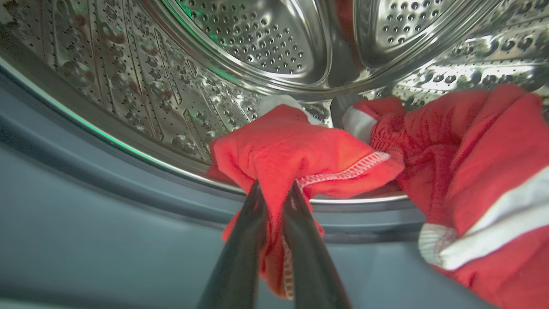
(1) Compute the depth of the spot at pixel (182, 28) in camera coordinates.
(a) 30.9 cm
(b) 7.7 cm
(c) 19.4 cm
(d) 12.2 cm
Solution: (a) 30.9 cm
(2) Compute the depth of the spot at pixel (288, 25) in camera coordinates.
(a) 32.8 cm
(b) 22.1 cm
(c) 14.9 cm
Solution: (a) 32.8 cm
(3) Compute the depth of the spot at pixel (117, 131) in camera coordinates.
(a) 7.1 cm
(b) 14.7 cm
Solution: (b) 14.7 cm
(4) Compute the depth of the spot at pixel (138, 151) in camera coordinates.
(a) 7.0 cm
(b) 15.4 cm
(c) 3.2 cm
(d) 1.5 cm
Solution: (b) 15.4 cm
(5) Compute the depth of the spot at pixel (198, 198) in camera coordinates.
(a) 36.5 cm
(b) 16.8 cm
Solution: (b) 16.8 cm
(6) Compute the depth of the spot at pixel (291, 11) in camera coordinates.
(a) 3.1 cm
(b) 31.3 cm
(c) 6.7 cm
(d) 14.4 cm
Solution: (b) 31.3 cm
